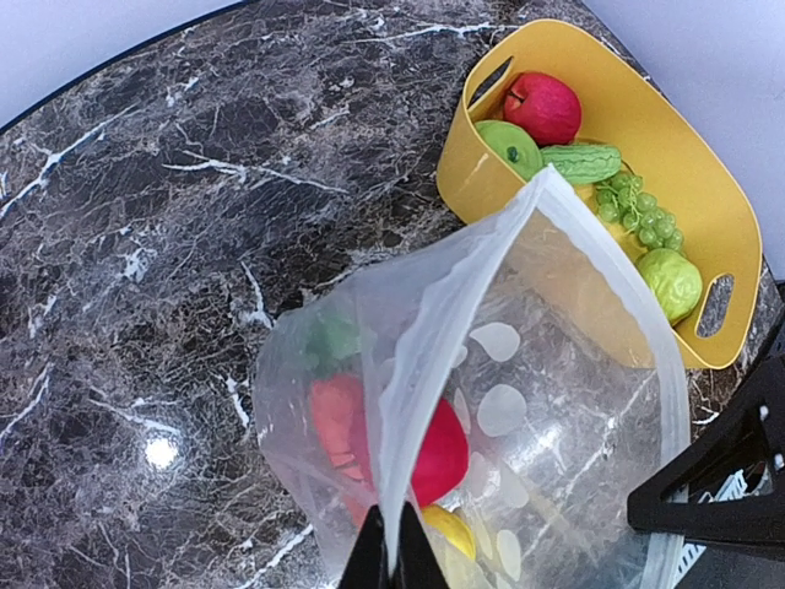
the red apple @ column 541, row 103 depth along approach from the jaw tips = 32 centimeters
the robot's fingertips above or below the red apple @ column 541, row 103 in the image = below
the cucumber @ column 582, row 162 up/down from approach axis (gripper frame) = 6 centimeters up
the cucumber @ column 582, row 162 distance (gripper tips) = 37 centimeters
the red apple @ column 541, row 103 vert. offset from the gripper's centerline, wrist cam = 11 centimeters up
